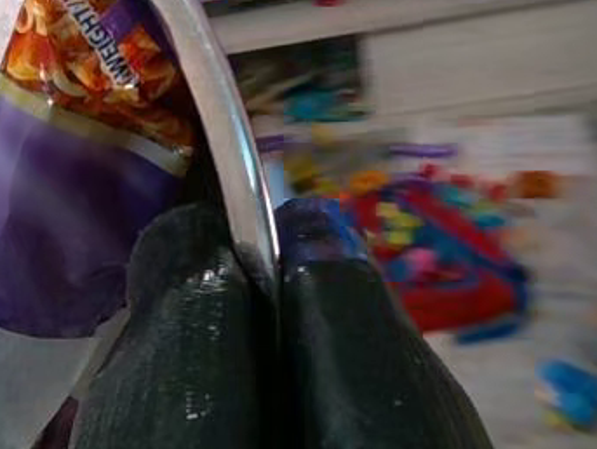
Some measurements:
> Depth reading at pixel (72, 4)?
93 mm
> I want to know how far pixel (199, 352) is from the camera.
63 mm
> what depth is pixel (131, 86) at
97 mm
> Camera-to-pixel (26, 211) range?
102 mm
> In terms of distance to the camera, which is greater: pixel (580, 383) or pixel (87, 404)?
pixel (580, 383)
